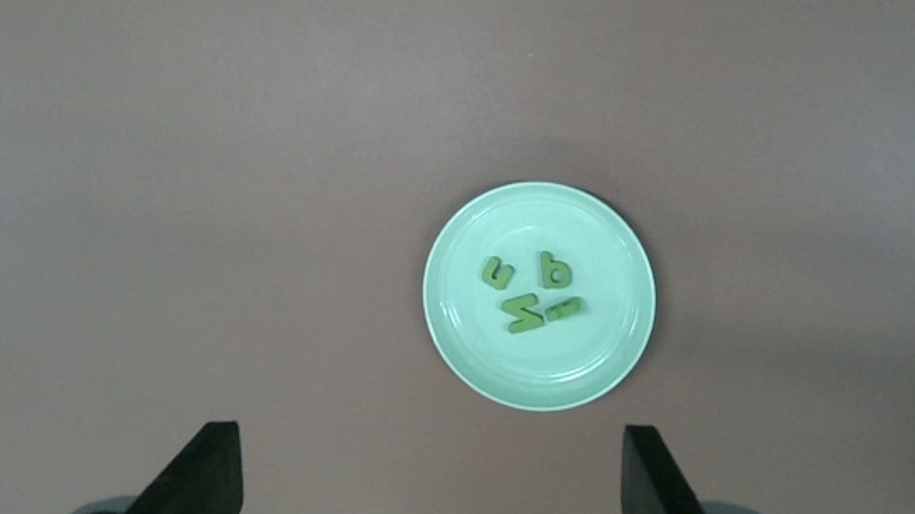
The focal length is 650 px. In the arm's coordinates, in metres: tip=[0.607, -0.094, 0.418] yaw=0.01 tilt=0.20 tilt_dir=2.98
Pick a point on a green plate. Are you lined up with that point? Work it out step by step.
Green plate: at (542, 335)
Where the gripper would land: (555, 260)
Gap right in the image ≈ -0.014 m
Gap up in the image ≈ -0.068 m
Image right, in the arm's axes = (cos(yaw), sin(yaw)) = (cos(0.01), sin(0.01)) = (1.000, 0.010)
Image up, in the arm's axes = (-sin(yaw), cos(yaw)) = (-0.010, 1.000)
Move = gap right × image right + gap up × image up = -0.014 × (1.000, 0.010) + (-0.068) × (-0.010, 1.000) = (-0.013, -0.068) m
Goal = tip + move = (0.607, -0.094) + (-0.013, -0.068) = (0.594, -0.162) m
Distance to move = √((-0.013)² + (-0.068)²) = 0.069 m
Lined up (within 0.02 m)? 0.069 ≥ 0.02, so no
